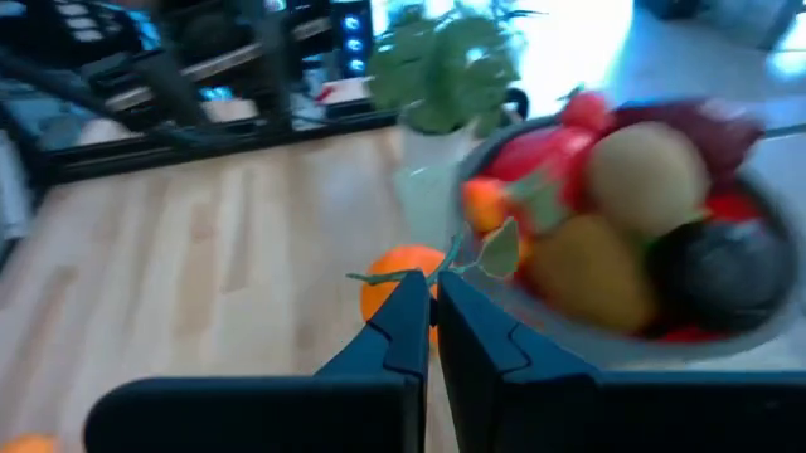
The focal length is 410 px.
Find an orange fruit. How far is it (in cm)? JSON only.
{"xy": [485, 199], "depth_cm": 25.5}
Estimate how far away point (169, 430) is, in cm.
3.5
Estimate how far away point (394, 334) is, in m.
0.070
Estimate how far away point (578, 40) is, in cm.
281.3
